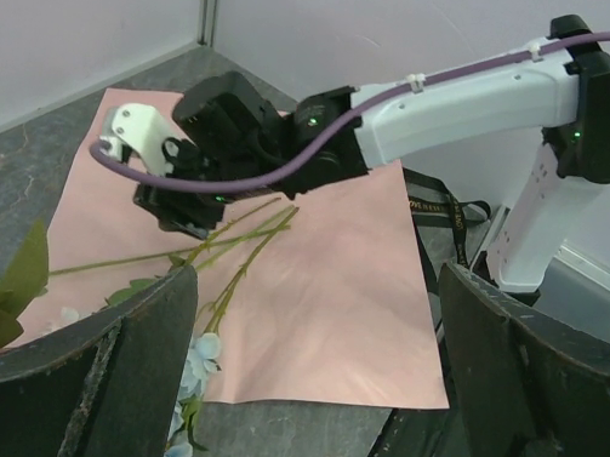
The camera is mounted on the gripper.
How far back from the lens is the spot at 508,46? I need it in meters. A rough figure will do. 0.73 meters.
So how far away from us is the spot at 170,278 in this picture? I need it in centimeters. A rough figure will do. 13 centimeters.
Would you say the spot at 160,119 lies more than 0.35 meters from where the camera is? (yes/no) Yes.
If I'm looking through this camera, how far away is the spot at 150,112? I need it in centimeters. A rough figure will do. 45 centimeters.
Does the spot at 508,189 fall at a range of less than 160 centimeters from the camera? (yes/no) Yes.
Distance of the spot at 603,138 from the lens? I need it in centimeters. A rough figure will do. 37 centimeters.
